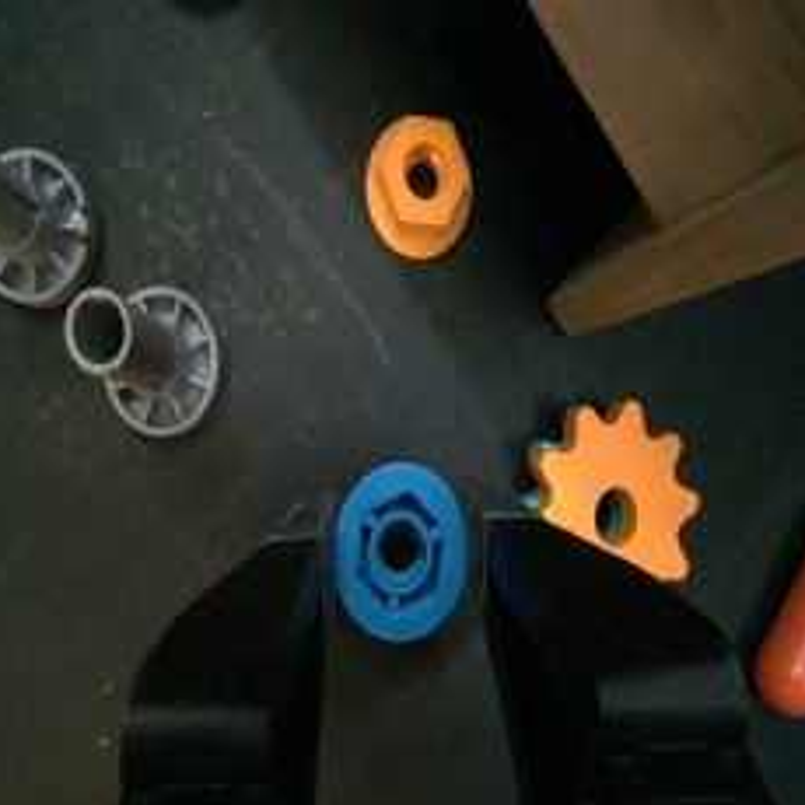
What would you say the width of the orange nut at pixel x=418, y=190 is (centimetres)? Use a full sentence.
Edge to edge, the orange nut at pixel x=418, y=190 spans 3.1 cm.
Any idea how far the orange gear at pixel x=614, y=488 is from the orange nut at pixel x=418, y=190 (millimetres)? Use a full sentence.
The direct distance between the orange gear at pixel x=614, y=488 and the orange nut at pixel x=418, y=190 works out to 90 mm.
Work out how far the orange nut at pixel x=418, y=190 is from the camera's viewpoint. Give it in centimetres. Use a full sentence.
The depth of the orange nut at pixel x=418, y=190 is 17.1 cm.
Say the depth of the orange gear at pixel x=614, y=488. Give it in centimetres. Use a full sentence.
The orange gear at pixel x=614, y=488 sits 16.2 cm from the camera.
